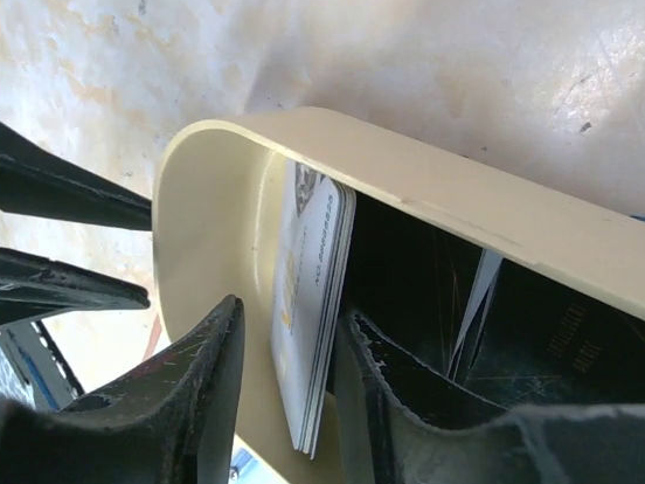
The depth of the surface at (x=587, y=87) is 4.2 inches.
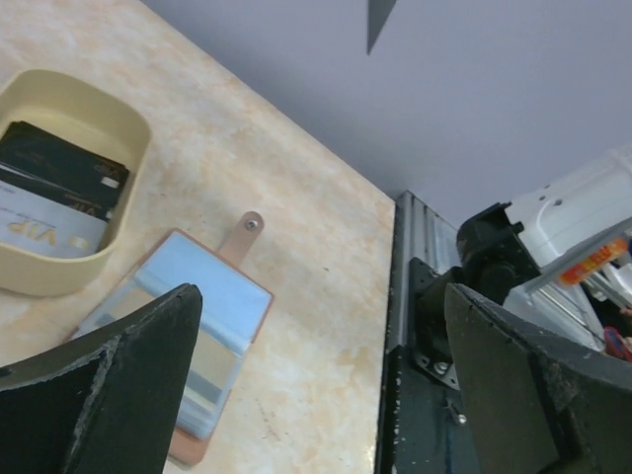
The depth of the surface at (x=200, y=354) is 11.0 inches.
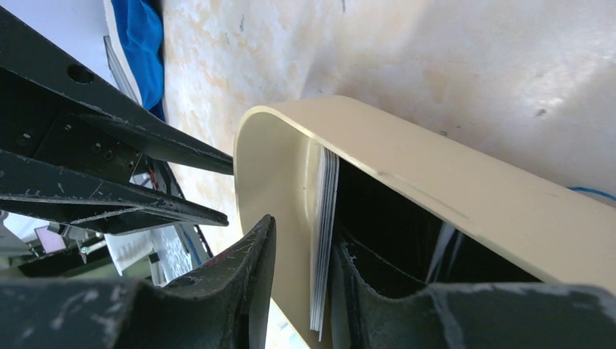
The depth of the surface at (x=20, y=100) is 5.3 inches.
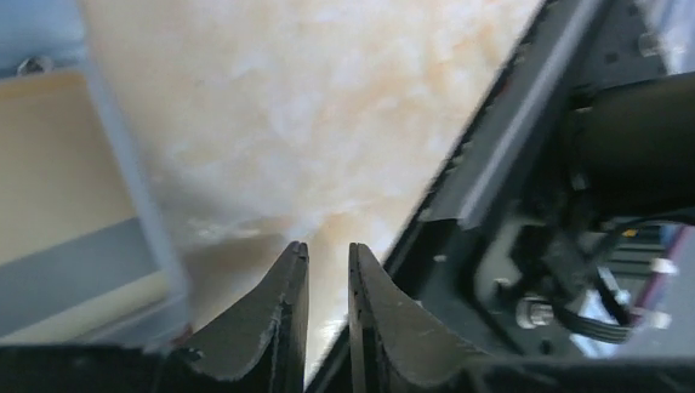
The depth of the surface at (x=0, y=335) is 3.8 inches.
